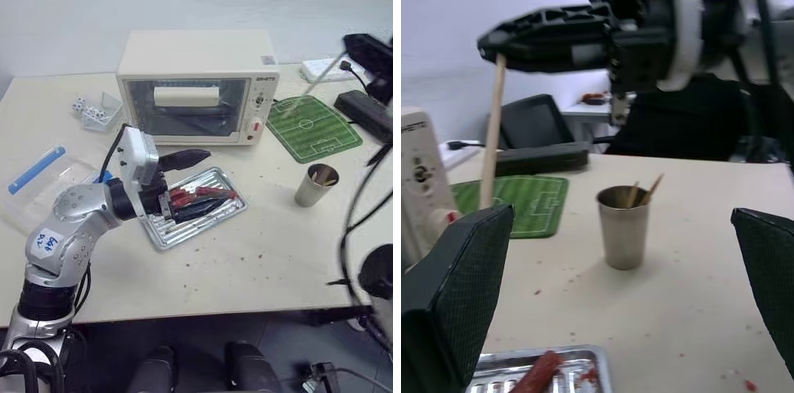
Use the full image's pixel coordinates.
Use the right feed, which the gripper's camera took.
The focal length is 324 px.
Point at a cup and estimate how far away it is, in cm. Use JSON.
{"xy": [624, 226], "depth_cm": 35.4}
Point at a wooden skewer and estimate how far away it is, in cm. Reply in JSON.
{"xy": [493, 132], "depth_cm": 18.6}
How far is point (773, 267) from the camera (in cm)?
8.0
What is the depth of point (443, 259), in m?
0.065
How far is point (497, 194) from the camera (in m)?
0.570
